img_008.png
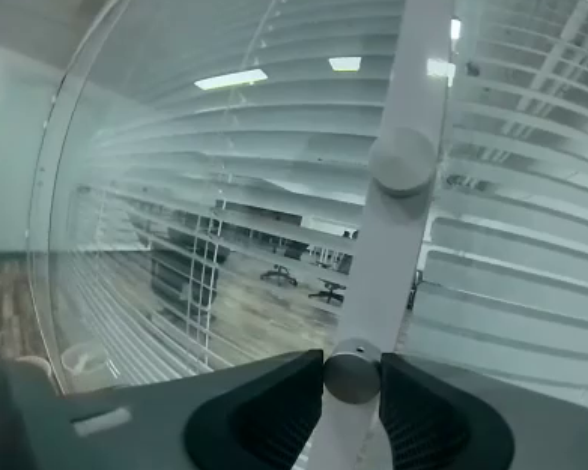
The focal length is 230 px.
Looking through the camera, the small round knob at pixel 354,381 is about 4.2in away.
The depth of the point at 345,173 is 6.2in.
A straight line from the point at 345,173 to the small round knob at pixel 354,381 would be 5.3in long.
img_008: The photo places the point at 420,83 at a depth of 3.9in.
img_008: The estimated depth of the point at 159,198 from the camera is 10.9in.
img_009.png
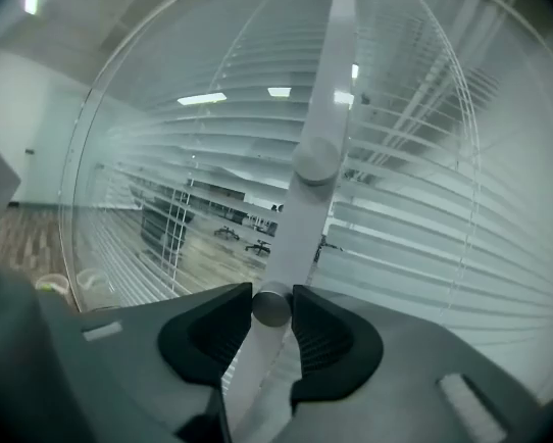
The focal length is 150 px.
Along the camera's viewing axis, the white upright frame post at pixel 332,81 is 3.8in out.
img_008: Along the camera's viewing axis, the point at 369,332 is 4.4in out.
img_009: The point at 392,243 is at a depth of 4.9in.
